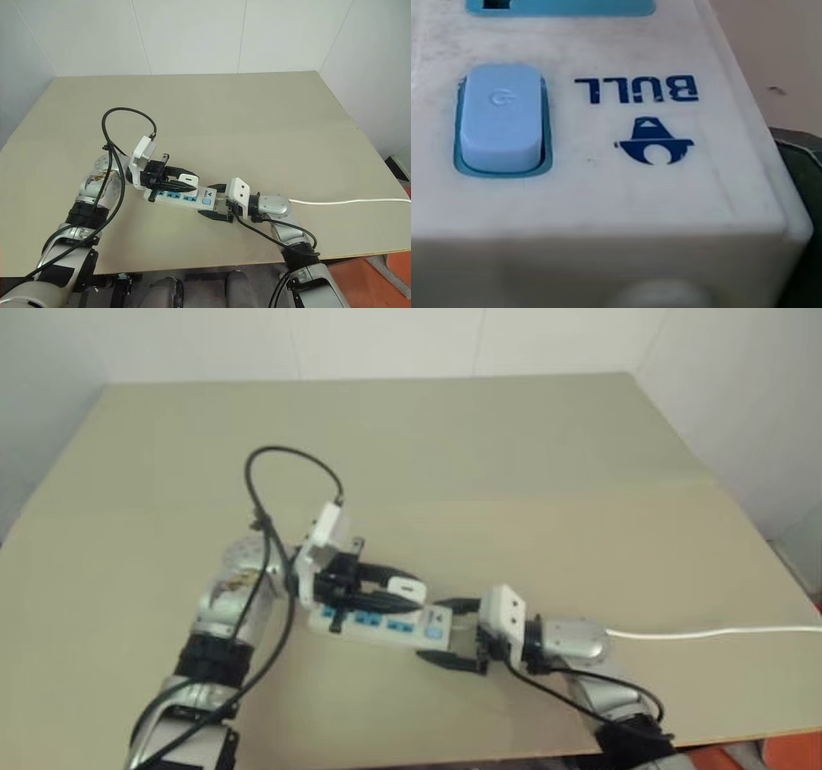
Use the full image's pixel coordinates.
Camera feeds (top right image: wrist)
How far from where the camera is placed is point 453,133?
0.075 metres

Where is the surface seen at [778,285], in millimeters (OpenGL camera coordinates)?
(20, -16, -80)

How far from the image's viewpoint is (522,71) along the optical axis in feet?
0.258

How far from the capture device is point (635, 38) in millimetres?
92

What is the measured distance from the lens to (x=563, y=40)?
9.0 centimetres

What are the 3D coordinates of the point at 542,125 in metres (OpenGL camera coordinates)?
(-0.009, 0.004, -0.074)

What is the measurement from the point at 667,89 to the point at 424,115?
0.112ft

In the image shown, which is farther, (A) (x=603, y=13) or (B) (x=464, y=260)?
(A) (x=603, y=13)

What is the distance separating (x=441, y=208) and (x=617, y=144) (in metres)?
0.024

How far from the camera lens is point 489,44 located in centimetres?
8.7

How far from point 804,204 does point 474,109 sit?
4.3 centimetres

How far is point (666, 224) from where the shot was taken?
0.231 ft

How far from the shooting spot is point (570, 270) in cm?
7.2

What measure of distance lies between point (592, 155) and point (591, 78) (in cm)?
1.4

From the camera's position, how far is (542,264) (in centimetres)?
7.0

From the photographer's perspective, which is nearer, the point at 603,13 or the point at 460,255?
the point at 460,255

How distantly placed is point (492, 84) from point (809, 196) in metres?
0.042

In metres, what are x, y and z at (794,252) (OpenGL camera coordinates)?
(0.021, -0.011, -0.075)

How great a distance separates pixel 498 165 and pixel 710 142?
1.09 inches

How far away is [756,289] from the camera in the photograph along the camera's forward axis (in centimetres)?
8.0
